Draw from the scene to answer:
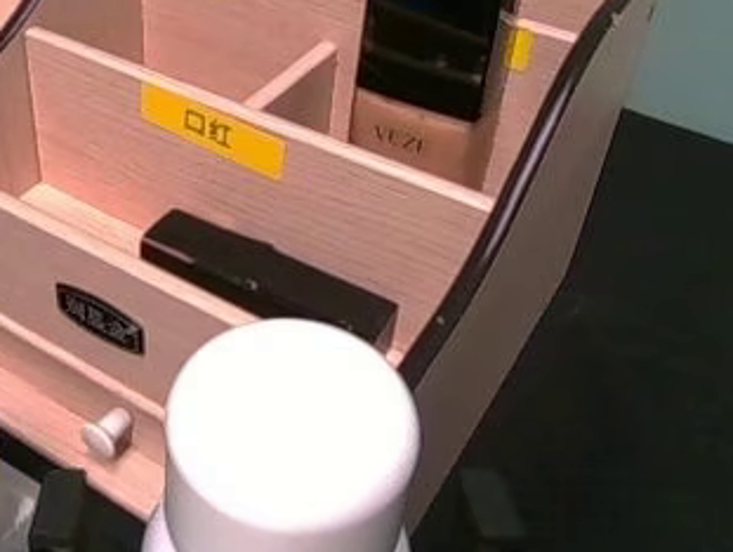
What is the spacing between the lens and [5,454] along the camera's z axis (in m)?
0.29

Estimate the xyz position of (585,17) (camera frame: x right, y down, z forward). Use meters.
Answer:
(0.071, -0.085, 0.311)

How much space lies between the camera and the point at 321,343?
142 millimetres

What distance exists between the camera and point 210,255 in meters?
0.27

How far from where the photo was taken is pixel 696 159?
1.475 ft

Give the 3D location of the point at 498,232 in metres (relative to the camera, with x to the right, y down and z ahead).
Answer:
(0.030, -0.011, 0.223)

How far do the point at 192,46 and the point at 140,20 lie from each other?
2.3 cm

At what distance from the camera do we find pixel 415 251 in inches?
9.90

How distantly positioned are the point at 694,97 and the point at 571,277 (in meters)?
0.16

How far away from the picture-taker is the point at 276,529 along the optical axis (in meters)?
0.12

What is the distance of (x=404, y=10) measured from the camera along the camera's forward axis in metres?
0.25

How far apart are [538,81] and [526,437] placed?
0.385ft

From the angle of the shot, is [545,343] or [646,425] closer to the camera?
[646,425]

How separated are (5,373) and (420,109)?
160mm

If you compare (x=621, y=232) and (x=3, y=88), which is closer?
(x=3, y=88)

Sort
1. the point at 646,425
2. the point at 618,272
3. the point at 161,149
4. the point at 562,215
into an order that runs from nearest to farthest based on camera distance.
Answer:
1. the point at 161,149
2. the point at 562,215
3. the point at 646,425
4. the point at 618,272

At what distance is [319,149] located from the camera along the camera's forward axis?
9.73 inches
